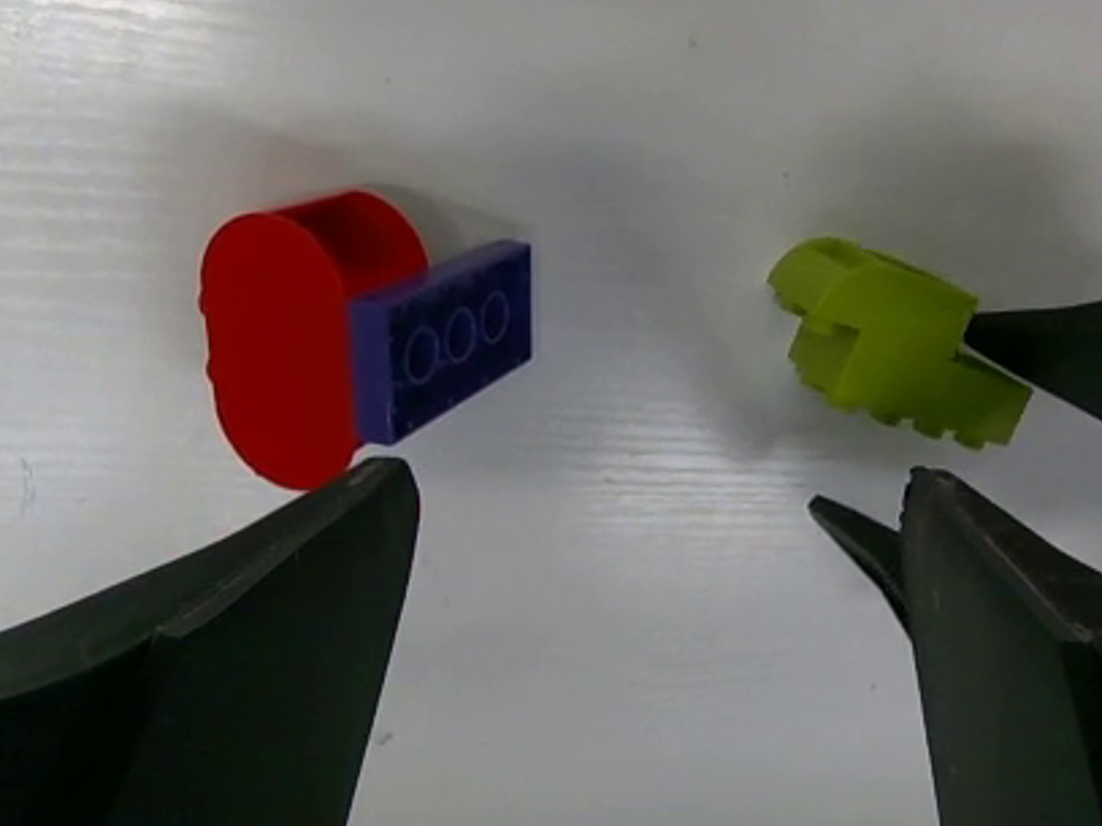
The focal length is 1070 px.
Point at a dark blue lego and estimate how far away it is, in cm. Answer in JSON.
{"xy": [437, 337], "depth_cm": 23.8}
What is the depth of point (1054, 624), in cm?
8.7
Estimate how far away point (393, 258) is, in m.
0.240
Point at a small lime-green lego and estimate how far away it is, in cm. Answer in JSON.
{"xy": [878, 345], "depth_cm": 28.7}
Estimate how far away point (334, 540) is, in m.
0.118
